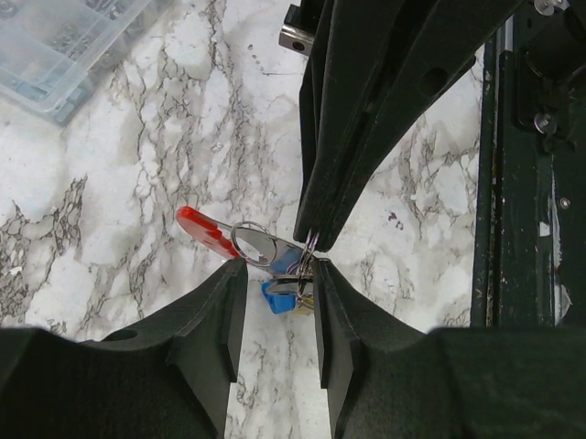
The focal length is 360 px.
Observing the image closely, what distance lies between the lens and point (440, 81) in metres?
0.113

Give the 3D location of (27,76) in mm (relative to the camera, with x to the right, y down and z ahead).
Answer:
(-235, -130, 311)

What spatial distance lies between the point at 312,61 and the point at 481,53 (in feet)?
1.279

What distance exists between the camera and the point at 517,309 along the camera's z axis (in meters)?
0.361

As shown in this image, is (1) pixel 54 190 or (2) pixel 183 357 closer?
(2) pixel 183 357

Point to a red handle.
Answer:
(206, 230)

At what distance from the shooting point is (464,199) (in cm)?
38.0

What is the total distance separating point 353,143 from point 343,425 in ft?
0.298

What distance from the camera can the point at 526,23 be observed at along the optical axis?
0.458m

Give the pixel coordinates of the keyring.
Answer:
(309, 251)

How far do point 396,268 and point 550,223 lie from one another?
0.196 m

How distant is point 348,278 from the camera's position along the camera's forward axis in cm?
33.3

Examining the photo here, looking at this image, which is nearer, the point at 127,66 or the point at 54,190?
the point at 54,190

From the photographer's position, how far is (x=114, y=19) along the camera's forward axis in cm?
30.8

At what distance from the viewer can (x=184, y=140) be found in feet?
1.103

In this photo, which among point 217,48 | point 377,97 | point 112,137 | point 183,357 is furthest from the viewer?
point 217,48

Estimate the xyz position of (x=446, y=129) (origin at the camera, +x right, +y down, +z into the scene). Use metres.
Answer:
(0.168, -0.106, 0.399)

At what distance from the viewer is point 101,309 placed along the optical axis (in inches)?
11.28

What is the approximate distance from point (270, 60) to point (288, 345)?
0.938 feet
